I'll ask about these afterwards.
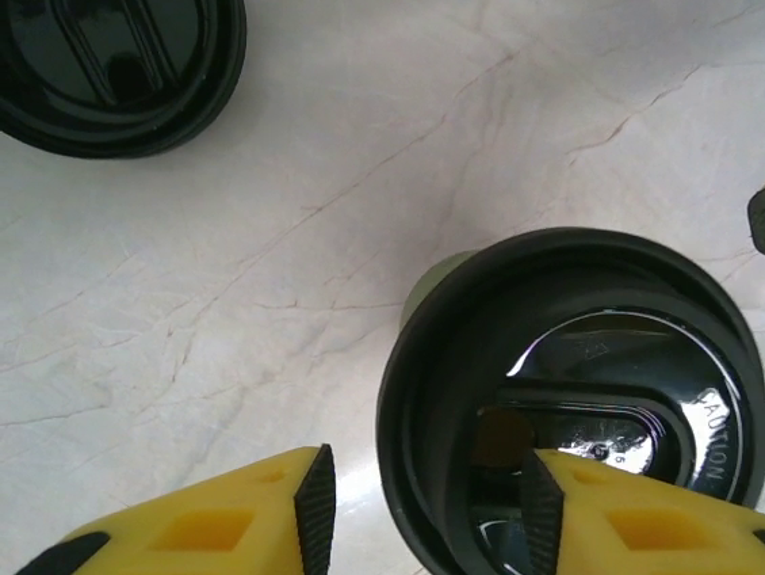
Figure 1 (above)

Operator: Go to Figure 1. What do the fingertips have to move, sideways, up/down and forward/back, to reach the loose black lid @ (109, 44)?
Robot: 105 mm to the left, 64 mm up, 121 mm forward
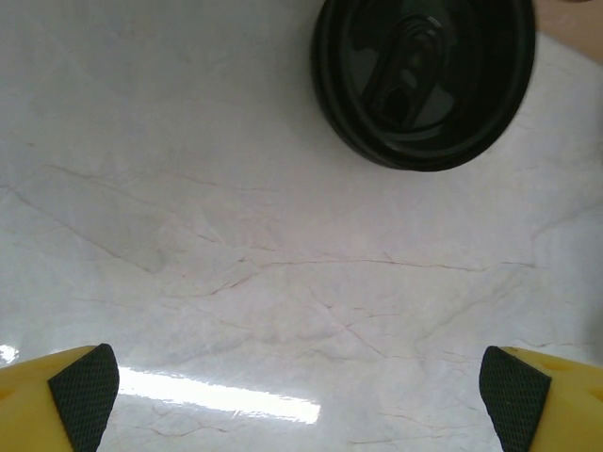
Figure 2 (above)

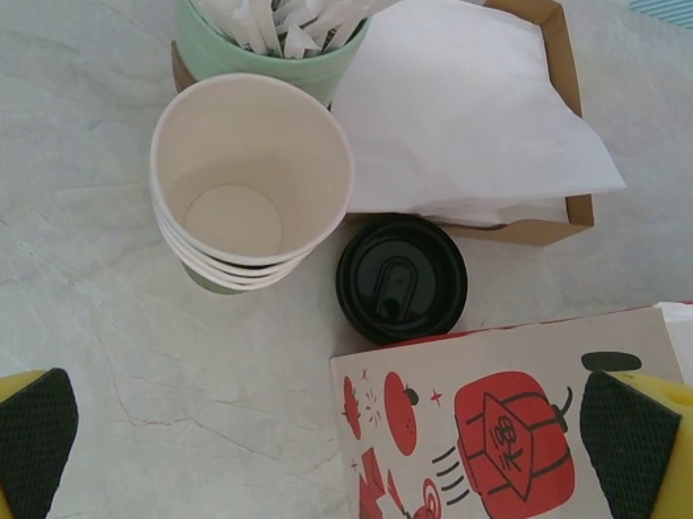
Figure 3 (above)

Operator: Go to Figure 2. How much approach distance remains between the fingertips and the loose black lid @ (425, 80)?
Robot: 101 mm
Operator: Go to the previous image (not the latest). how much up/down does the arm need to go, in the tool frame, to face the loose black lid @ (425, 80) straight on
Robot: 60 mm up
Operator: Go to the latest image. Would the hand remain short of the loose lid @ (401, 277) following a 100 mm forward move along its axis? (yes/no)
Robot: yes
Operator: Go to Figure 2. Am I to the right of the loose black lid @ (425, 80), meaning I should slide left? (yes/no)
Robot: no
